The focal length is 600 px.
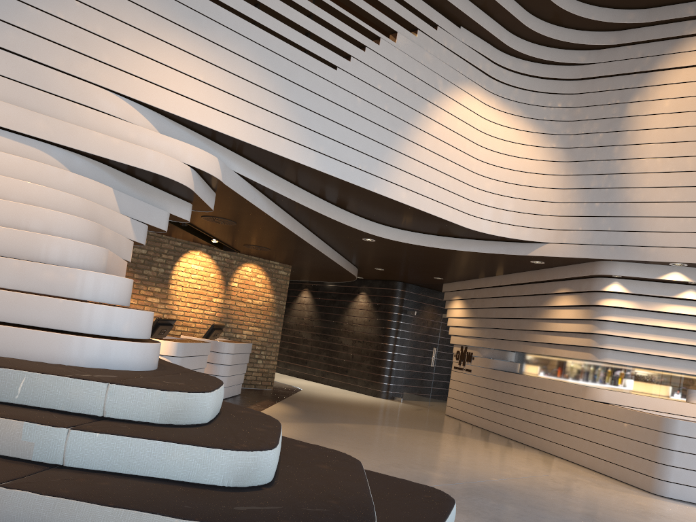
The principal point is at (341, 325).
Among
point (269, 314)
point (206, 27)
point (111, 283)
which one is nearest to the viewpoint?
point (111, 283)

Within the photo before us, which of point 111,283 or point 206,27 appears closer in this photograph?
point 111,283

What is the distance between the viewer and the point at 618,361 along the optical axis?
7.94 meters

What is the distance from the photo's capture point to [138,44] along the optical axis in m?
4.70

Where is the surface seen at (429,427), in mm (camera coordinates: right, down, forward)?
(1455, 1671, 9815)

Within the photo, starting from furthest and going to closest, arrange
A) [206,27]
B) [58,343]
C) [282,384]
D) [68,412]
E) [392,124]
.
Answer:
[282,384]
[392,124]
[206,27]
[58,343]
[68,412]

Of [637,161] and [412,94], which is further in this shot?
[637,161]

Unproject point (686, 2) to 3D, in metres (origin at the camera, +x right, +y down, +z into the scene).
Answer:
(4.07, -3.81, 7.06)

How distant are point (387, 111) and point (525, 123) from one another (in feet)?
7.83

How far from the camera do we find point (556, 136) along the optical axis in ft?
25.8

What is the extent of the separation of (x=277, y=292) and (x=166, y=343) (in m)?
5.00

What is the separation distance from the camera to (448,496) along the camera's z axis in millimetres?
3821

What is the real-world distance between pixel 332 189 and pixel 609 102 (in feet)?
12.6

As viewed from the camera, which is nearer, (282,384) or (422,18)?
(422,18)

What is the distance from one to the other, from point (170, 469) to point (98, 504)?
399 mm

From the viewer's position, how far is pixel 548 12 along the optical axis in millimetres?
7375

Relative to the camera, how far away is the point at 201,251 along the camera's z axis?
35.2 ft

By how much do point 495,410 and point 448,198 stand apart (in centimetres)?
450

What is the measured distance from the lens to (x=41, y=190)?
3.99 metres

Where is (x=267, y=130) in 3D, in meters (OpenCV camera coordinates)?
(-0.69, -1.82, 5.59)

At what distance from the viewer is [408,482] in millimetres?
4024

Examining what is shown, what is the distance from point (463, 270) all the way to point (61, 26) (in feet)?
24.4

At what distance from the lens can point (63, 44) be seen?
171 inches
